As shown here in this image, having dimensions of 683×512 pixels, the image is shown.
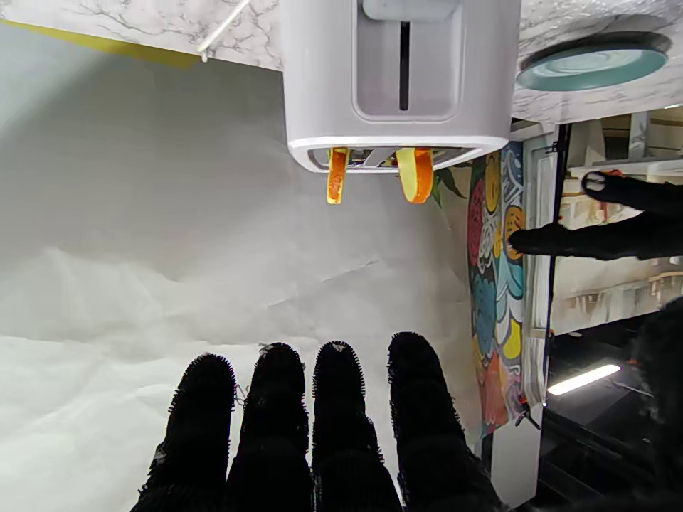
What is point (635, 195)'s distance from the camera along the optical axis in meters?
0.318

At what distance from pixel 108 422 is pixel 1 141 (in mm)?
484

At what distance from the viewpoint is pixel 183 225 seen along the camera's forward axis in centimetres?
71.6

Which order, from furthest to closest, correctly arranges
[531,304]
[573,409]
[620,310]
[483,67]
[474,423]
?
[573,409] > [620,310] > [531,304] > [474,423] > [483,67]

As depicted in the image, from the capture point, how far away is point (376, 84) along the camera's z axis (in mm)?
196

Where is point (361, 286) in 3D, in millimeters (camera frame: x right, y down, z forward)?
(48, 73, 917)

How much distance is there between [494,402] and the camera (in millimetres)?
1231

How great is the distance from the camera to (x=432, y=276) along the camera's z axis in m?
1.062

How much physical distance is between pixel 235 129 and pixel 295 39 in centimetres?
62.5

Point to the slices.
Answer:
(416,176)

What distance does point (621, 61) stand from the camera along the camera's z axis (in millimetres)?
497

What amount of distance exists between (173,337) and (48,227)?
265 millimetres

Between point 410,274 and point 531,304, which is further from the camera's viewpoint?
point 531,304

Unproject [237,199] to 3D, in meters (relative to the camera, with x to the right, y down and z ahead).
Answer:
(-0.204, -0.110, 0.766)

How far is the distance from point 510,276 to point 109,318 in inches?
45.92

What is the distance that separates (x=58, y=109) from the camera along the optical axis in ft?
2.143

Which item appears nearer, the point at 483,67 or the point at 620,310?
the point at 483,67

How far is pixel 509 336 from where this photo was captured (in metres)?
1.319
